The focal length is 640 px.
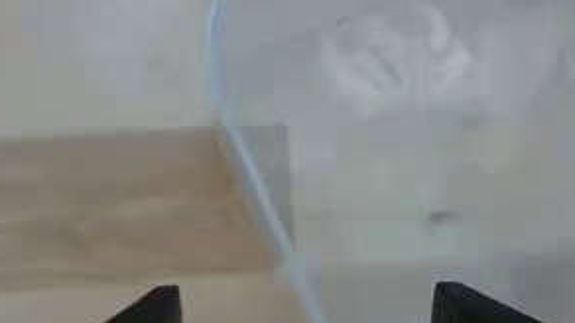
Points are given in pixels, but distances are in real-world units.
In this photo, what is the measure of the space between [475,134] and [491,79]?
20 millimetres

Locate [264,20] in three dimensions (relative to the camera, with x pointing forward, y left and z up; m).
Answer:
(0.208, 0.008, 0.045)

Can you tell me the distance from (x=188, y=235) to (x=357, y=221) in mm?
55

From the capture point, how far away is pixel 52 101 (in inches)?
7.63

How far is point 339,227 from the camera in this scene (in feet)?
0.686

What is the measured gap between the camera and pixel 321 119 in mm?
210

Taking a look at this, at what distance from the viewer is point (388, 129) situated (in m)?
0.214

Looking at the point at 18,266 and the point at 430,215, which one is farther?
the point at 430,215

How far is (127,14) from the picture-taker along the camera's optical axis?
200 mm

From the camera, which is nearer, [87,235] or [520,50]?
[87,235]

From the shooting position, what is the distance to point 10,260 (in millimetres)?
189

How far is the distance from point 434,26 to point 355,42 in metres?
0.028

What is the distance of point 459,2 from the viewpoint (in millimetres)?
222

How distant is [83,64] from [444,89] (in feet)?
0.386

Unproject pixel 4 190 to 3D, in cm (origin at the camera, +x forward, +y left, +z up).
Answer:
(19.0, 8.6, -0.9)

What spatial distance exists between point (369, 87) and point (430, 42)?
26mm

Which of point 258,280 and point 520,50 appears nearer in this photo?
point 258,280

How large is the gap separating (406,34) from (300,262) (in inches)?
3.28

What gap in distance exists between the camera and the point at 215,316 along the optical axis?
199 mm

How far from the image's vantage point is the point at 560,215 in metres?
0.225

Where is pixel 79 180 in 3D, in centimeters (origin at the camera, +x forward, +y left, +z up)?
(19.4, 6.4, -0.6)
